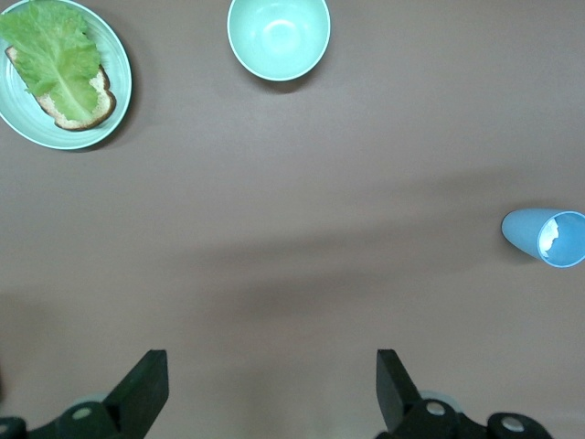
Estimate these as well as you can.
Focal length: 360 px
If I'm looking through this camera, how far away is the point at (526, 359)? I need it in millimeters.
628 millimeters.
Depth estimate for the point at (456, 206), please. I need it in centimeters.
That's 57.0 centimeters.
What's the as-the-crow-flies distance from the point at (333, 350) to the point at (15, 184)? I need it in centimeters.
Just about 57.2 centimeters.
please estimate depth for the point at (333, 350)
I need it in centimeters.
Looks like 60.9 centimeters.
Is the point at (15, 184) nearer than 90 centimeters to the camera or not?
Yes.
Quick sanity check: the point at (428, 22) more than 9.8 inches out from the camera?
Yes.
